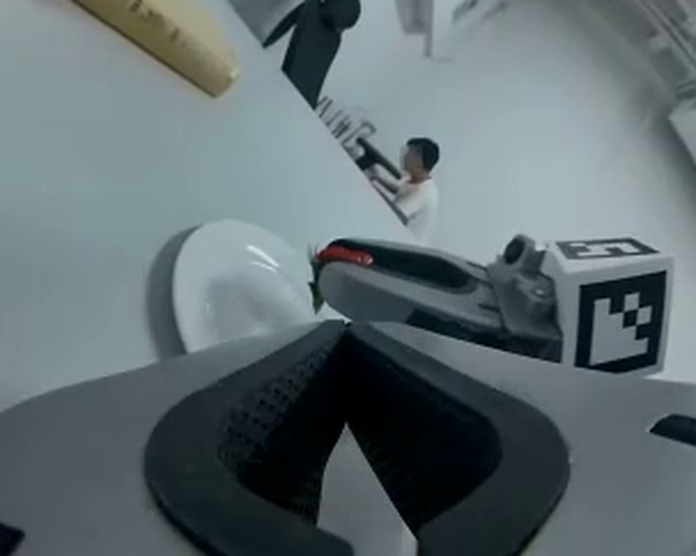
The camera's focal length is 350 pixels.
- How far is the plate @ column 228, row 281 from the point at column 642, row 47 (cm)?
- about 397.0 centimeters
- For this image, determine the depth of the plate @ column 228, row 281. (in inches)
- about 8.3 inches
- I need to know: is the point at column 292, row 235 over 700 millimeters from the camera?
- no
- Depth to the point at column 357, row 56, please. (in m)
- about 1.873 meters
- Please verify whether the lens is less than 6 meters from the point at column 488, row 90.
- yes
